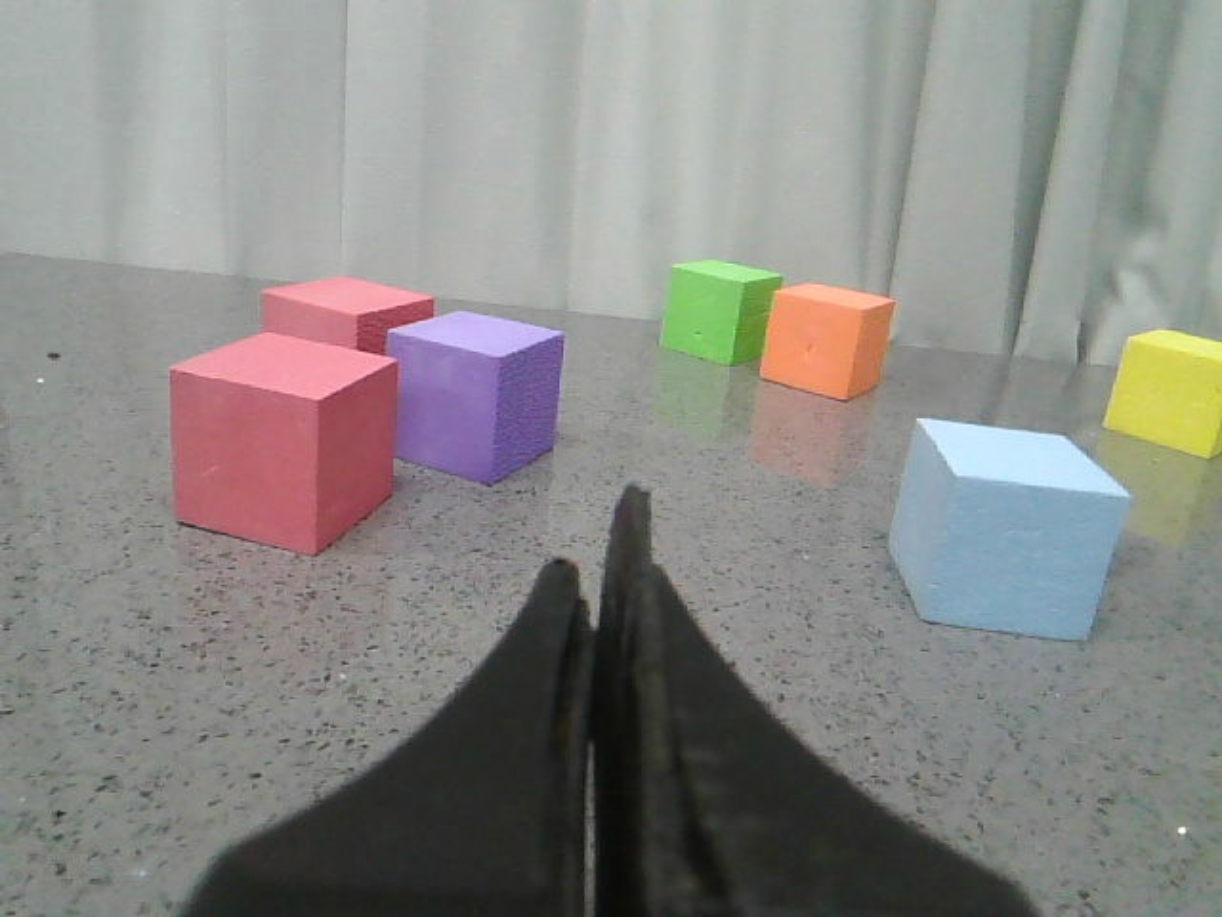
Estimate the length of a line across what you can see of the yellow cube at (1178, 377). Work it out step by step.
Real size: about 7.1 cm
Edge pixels: (1160, 443), (1190, 335)
Apparent size = sqrt((1190 - 1160)^2 + (443 - 335)^2) = 112 px
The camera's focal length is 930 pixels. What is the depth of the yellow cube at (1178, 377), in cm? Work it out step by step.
Distance from the camera = focal length * real size / apparent size = 930 * 7.1 / 112 = 59.0 cm
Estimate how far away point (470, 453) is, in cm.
41.6
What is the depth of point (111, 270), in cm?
73.0
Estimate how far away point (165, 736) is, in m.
0.245
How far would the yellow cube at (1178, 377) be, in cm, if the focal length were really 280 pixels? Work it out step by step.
Distance from the camera = focal length * real size / apparent size = 280 * 7.1 / 112 = 17.8 cm
